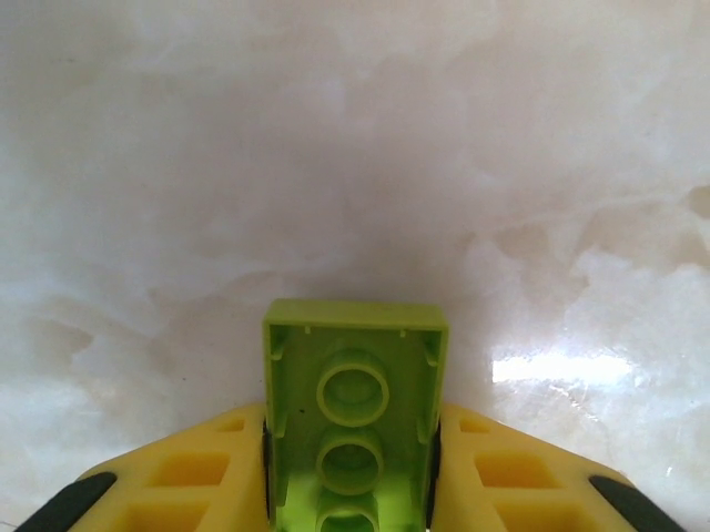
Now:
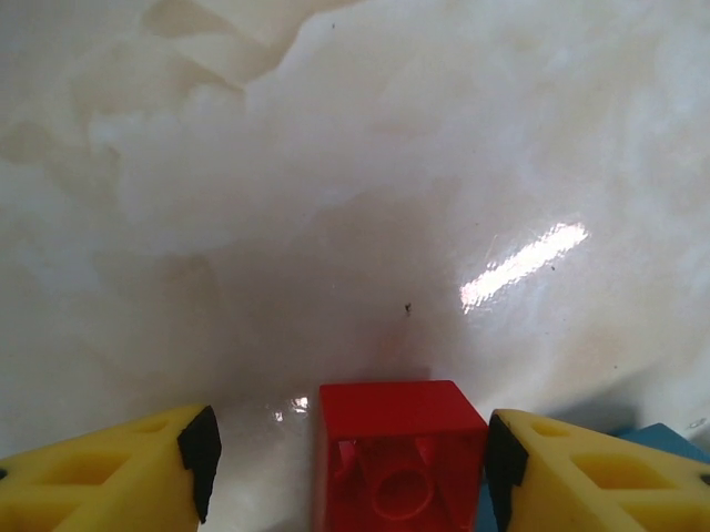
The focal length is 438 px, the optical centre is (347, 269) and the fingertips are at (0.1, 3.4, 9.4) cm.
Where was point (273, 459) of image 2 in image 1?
out of view
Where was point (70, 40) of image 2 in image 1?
[621, 181]
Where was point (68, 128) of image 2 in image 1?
[565, 246]
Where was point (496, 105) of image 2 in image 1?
out of view
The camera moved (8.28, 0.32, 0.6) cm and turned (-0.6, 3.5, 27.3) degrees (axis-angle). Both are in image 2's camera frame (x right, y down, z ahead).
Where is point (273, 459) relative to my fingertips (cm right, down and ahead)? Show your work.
In image 1: out of view, so can't triangulate
Depth by eye ≈ 10.5 cm
Right of the camera = (x - centre x) · depth / focal length = (273 - 347) · 10.5 / 438 = -1.8 cm
Down from the camera = (y - centre y) · depth / focal length = (459 - 269) · 10.5 / 438 = 4.6 cm
Offset = (right, down, depth) - fingertips = (-1.8, 4.6, 10.5) - (0.1, 3.4, 9.4) = (-1.9, 1.2, 1.1) cm
Would closing now pinch that exact spot? maybe
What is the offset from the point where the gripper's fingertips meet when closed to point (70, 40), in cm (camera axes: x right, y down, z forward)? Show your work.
In image 1: (621, 181)
Lens distortion: small
With the camera's turn undone = (621, 181) rotated by (0.6, -3.5, -27.3) degrees = (518, 73)
Disparity in x = 518 - 70 = 448 px
Pixels from centre = 518 - 347 = 171 px
Depth = (focal length · move right - pixels from centre · move ahead) / disparity = (438 · 8.28 - 171 · 0.6) / 448 = (3626.64 - 102.6) / 448 = 3524.04 / 448 = 7.9 cm
Right of the camera = (x - centre x) · depth / focal length = (70 - 347) · 7.9 / 438 = -5.0 cm
Down from the camera = (y - centre y) · depth / focal length = (40 - 269) · 7.9 / 438 = -4.1 cm
Offset = (right, down, depth) - fingertips = (-5.0, -4.1, 7.9) - (0.1, 3.4, 9.4) = (-5.1, -7.5, -1.5) cm
Would closing now pinch that exact spot? no
